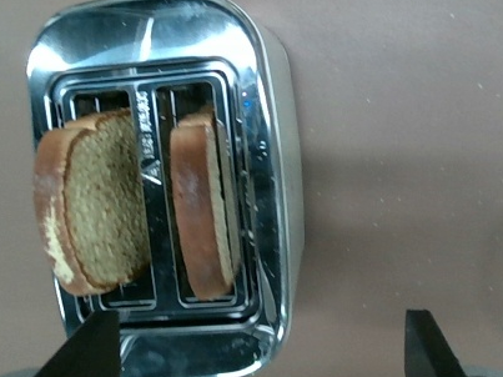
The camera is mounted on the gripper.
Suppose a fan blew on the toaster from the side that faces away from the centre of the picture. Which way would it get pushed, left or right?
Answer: Right.
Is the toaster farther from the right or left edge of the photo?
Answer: Right.
